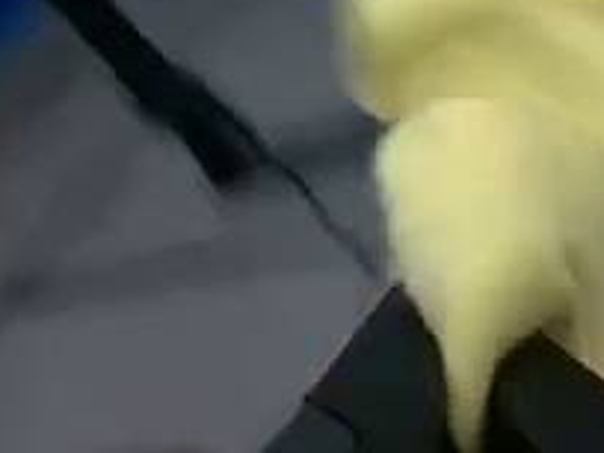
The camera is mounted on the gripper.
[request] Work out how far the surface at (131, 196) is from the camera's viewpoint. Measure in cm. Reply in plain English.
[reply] From the viewpoint of this photo, the surface at (131, 196) is 278.0cm away.
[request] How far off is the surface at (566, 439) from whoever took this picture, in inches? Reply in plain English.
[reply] Looking through the camera, the surface at (566, 439) is about 2.8in away.
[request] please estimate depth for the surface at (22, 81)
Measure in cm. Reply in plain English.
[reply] From the lens, the surface at (22, 81) is about 384.4cm away.
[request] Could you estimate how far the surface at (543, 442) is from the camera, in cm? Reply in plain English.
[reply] The camera is separated from the surface at (543, 442) by 7.0cm.
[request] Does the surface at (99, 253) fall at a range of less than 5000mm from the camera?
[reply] Yes.
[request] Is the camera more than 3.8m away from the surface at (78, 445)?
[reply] No.
